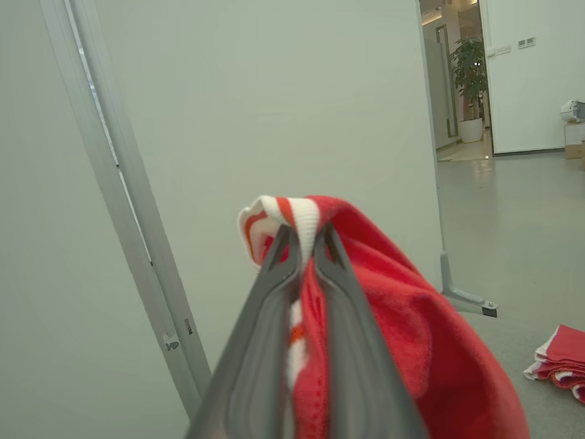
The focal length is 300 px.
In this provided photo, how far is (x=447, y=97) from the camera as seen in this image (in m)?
4.013

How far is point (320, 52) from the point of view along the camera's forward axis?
714mm

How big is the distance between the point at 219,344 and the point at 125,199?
34.7 centimetres

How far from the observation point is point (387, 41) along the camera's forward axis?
850 millimetres

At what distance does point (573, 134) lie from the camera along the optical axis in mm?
2864

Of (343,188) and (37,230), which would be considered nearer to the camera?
(37,230)

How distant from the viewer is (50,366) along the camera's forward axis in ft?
1.468

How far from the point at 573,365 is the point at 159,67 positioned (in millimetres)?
807

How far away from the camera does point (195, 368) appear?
59.5 cm

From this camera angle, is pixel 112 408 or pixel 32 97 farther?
pixel 112 408

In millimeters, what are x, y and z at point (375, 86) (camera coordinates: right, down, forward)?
(240, -386, 838)

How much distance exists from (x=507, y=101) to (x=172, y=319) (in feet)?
13.757

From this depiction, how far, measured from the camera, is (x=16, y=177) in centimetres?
41.2

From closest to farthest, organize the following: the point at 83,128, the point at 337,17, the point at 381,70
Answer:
the point at 83,128
the point at 337,17
the point at 381,70

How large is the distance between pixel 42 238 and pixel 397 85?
0.943m

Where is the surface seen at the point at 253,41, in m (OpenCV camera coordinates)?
(-0.083, -0.377, 0.611)

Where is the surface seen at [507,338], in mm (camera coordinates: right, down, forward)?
(416, 231, 561)

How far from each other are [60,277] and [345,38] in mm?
812

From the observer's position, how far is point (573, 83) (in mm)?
2878

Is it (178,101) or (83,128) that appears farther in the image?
(178,101)

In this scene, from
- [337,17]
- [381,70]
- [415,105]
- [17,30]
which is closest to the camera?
[17,30]

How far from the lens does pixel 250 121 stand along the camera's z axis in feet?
2.052

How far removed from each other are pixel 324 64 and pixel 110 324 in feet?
2.360
